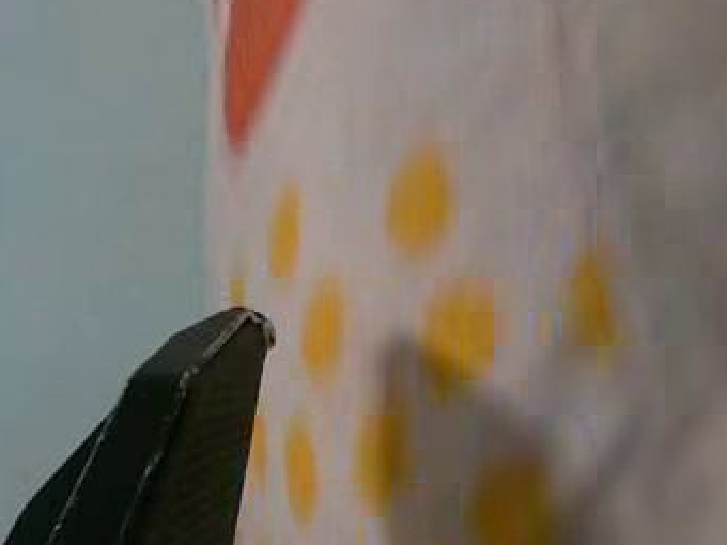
Q1. Calculate the distance from the surface at x=580, y=30 to the pillow seen at x=503, y=268. (Unit: centimeters) Round it. Spell it out.
A1. three centimetres

Q2. Need depth of the surface at x=661, y=201 from the camera. (Unit: centimeters) Round it. Spell it out.
A2. ten centimetres

Q3. Which object has the greater depth, the surface at x=490, y=24 or the surface at x=285, y=103?
A3. the surface at x=285, y=103

Q4. Looking at this photo, what's the depth of the pillow seen at x=503, y=268? (Unit: centimeters) Round it. Spell it out.
A4. twelve centimetres

Q5. How far does the surface at x=223, y=336 lie from the point of view of this shot? (Unit: centimeters) Round it. Spell it out.
A5. ten centimetres

Q6. Can you see whether the surface at x=291, y=99 or the surface at x=580, y=30 is farther from the camera?
A6. the surface at x=291, y=99

Q7. Tell me the distance from the viewpoint to the surface at x=294, y=18. (Unit: centimeters) Round it. Spell it out.
A7. fifteen centimetres

